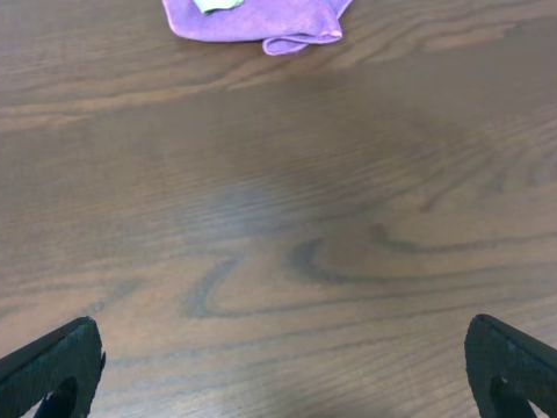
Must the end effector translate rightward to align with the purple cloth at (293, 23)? Yep.
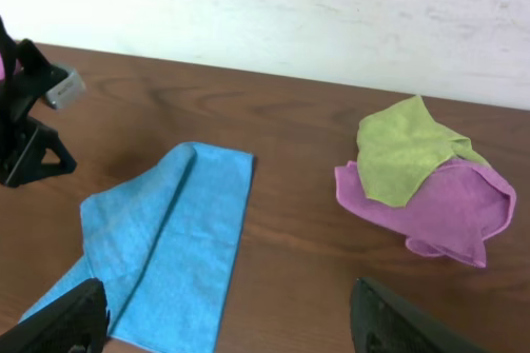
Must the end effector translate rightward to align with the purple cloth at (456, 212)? Yep.
